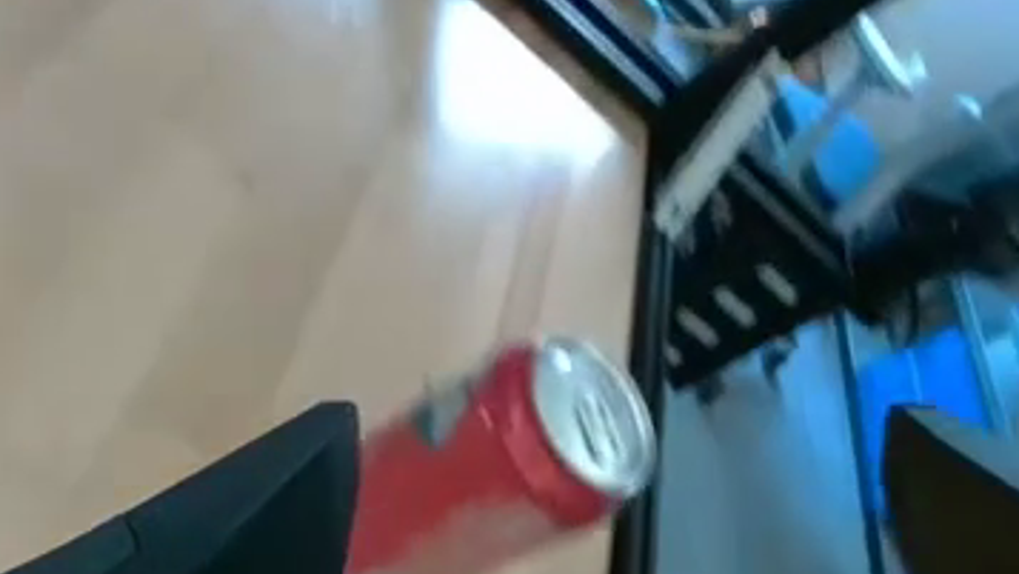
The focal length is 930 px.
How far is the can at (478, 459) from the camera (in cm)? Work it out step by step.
True size: about 5.9 cm
Opposite edges: (445, 387), (521, 553)
Size in the image = sqrt((521 - 445)^2 + (553 - 387)^2) = 183 px
Distance from the camera = focal length * true size / size in the image = 930 * 5.9 / 183 = 30.0 cm
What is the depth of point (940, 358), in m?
2.732
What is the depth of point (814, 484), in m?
2.381
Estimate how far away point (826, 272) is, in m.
0.789
